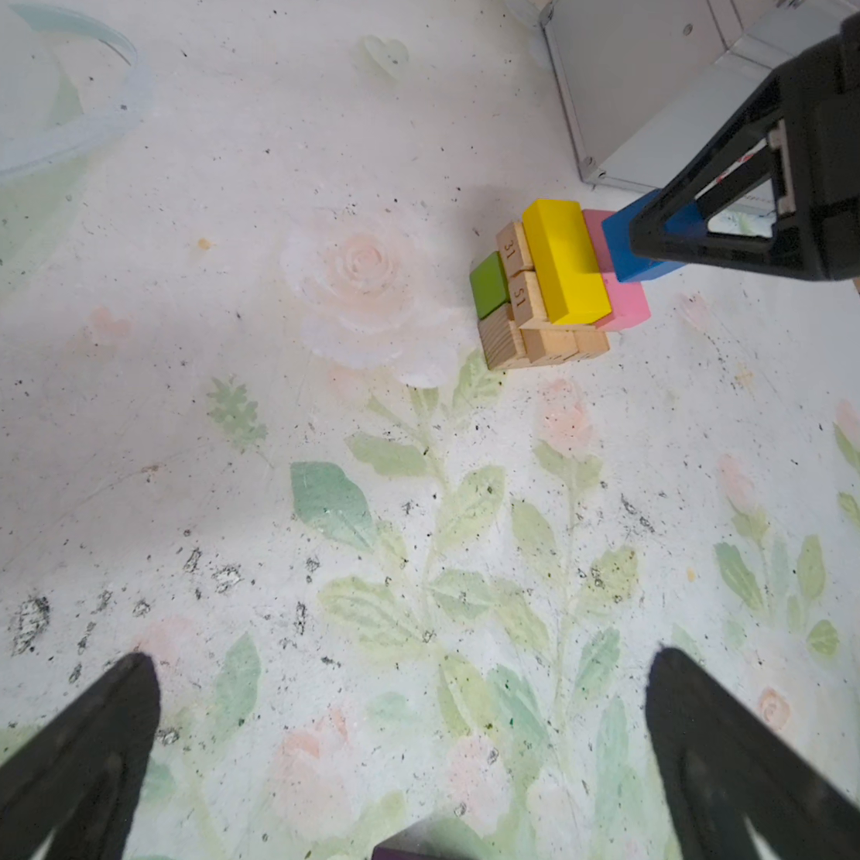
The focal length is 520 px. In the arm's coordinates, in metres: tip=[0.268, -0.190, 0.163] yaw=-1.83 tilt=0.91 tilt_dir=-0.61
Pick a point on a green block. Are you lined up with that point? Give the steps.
Green block: at (489, 285)
Where the gripper would land if lowered straight down: (257, 641)
Gap right in the image ≈ 0.116 m
Gap up in the image ≈ 0.179 m
Image right, in the arm's axes = (cos(yaw), sin(yaw)) = (cos(-1.83), sin(-1.83)) = (-0.256, -0.967)
Image up, in the arm's axes = (-sin(yaw), cos(yaw)) = (0.967, -0.256)
Move = gap right × image right + gap up × image up = 0.116 × (-0.256, -0.967) + 0.179 × (0.967, -0.256) = (0.143, -0.158) m
Target = tip + move = (0.268, -0.190) + (0.143, -0.158) = (0.411, -0.348) m
Length of the move = √(0.143² + (-0.158)²) = 0.213 m
Lined up (within 0.02 m)? 0.213 ≥ 0.02, so no
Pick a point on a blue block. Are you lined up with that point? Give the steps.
Blue block: at (622, 231)
Where the gripper would land if lowered straight down: (257, 641)
Gap right in the image ≈ 0.132 m
Gap up in the image ≈ 0.161 m
Image right, in the arm's axes = (cos(yaw), sin(yaw)) = (cos(-1.83), sin(-1.83)) = (-0.256, -0.967)
Image up, in the arm's axes = (-sin(yaw), cos(yaw)) = (0.967, -0.256)
Move = gap right × image right + gap up × image up = 0.132 × (-0.256, -0.967) + 0.161 × (0.967, -0.256) = (0.122, -0.169) m
Target = tip + move = (0.268, -0.190) + (0.122, -0.169) = (0.390, -0.359) m
Length of the move = √(0.122² + (-0.169)²) = 0.208 m
Lined up (within 0.02 m)? 0.208 ≥ 0.02, so no
